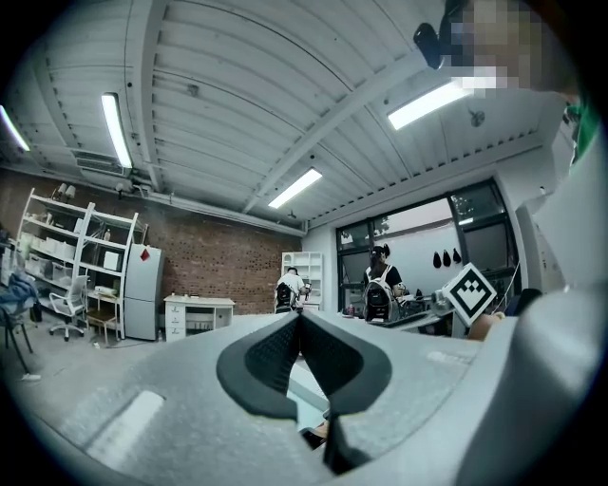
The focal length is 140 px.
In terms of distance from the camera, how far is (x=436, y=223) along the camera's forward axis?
7.061 feet

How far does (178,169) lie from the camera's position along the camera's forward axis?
193.6 cm

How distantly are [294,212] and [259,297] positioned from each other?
2.381 meters

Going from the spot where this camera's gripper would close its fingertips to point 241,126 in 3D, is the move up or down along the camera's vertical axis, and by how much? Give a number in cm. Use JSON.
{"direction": "up", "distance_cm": 146.6}

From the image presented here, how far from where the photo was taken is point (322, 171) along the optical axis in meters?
2.253

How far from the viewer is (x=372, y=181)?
244.1 cm

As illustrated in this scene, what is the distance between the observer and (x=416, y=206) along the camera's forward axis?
247.5 centimetres

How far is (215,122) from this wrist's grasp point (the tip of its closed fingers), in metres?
2.195

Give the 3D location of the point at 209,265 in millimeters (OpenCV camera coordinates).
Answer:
(-2018, 530, 2785)

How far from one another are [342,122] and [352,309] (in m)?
3.510

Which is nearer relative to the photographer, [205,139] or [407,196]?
[205,139]

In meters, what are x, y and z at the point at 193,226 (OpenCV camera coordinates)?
(-2.379, -0.319, 2.690)

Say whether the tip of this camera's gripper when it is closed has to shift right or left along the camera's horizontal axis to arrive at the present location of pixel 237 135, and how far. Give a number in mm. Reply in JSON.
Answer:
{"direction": "left", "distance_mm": 848}

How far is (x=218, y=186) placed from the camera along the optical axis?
8.402ft

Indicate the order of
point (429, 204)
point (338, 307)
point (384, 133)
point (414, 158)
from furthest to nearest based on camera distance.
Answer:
point (338, 307) → point (429, 204) → point (414, 158) → point (384, 133)

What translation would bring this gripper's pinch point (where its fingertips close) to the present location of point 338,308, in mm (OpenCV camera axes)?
(912, 1662, 3303)

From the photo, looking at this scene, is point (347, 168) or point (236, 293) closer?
point (347, 168)

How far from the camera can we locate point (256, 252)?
3549 mm

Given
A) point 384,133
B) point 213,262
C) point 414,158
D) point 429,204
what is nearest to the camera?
point 384,133

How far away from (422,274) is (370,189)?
1.955m

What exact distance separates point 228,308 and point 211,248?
4.409 feet

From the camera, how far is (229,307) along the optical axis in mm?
2392

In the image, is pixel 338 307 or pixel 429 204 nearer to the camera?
pixel 429 204

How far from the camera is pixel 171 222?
239.3 centimetres

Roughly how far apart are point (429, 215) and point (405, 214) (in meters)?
0.513

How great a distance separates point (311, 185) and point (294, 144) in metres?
0.986

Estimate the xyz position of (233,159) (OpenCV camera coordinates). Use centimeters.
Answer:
(-107.7, -126.4, 193.9)
